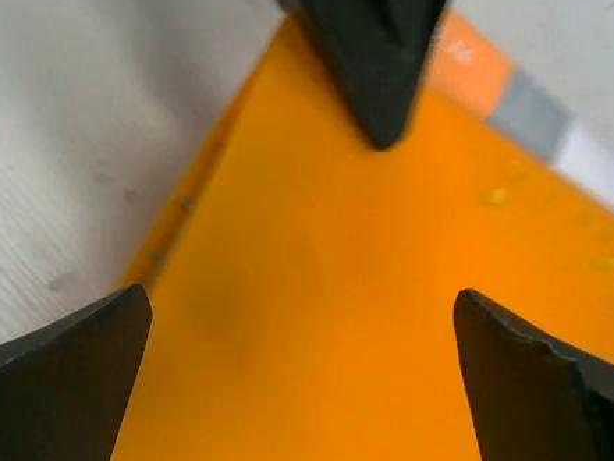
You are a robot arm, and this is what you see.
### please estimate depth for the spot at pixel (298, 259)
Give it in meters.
0.200 meters.

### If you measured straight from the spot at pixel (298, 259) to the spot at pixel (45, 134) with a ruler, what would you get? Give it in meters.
0.143 meters.

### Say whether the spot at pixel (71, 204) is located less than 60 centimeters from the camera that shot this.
Yep.

